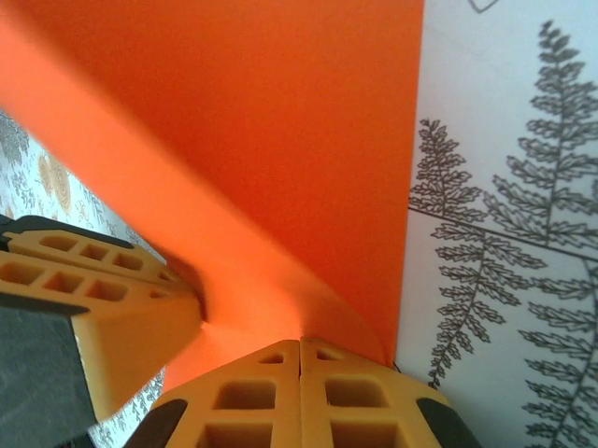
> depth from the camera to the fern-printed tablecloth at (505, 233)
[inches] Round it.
2 inches.
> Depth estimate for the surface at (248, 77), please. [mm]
82 millimetres.
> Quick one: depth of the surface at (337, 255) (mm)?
78 millimetres.
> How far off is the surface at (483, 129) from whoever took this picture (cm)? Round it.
5 centimetres.
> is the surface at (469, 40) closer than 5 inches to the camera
Yes.
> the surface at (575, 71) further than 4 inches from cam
No.
